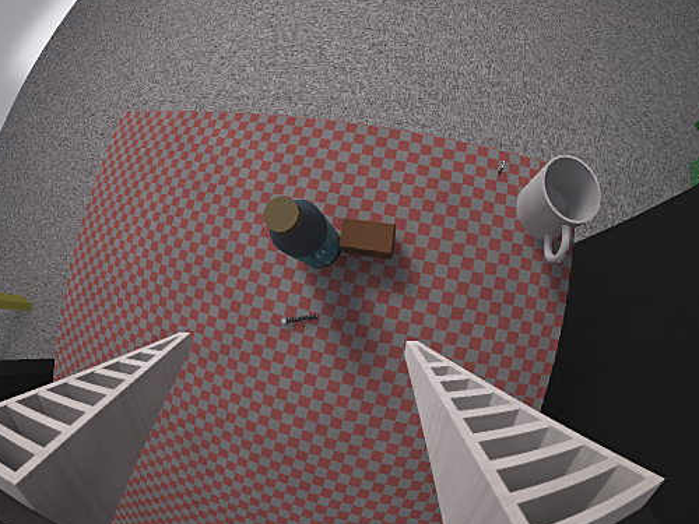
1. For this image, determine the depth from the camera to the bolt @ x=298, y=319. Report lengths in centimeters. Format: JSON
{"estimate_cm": 38.5}
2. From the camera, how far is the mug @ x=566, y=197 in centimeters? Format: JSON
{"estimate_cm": 35.2}
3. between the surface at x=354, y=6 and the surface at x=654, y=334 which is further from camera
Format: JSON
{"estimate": "surface at x=354, y=6"}
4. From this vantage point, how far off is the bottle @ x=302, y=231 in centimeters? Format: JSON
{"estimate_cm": 27.9}
